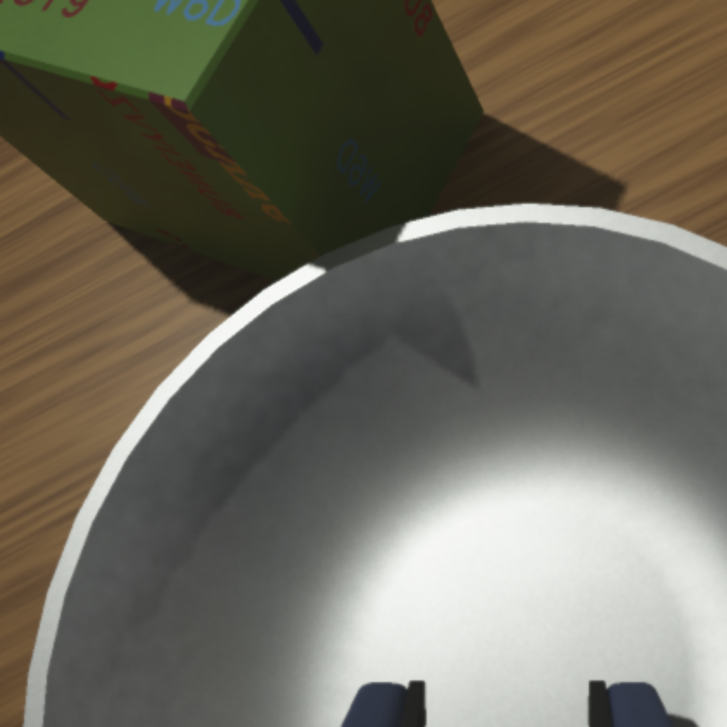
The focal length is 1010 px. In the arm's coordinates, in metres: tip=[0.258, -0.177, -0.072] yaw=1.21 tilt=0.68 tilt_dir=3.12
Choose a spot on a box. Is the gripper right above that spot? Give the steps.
Box: pixel (192, 44)
Going straight down, the gripper lands at: (527, 707)
Gap right in the image ≈ -0.029 m
Gap up in the image ≈ 0.079 m
Image right, in the arm's axes = (cos(yaw), sin(yaw)) = (cos(1.21), sin(1.21)) = (0.353, 0.936)
Image up, in the arm's axes = (-sin(yaw), cos(yaw)) = (-0.936, 0.353)
Move = gap right × image right + gap up × image up = -0.029 × (0.353, 0.936) + 0.079 × (-0.936, 0.353) = (-0.084, 0.001) m
New position = tip + move = (0.258, -0.177) + (-0.084, 0.001) = (0.174, -0.176) m
Distance to move = √((-0.084)² + 0.001²) = 0.084 m
Lined up (within 0.02 m)? 0.084 ≥ 0.02, so no
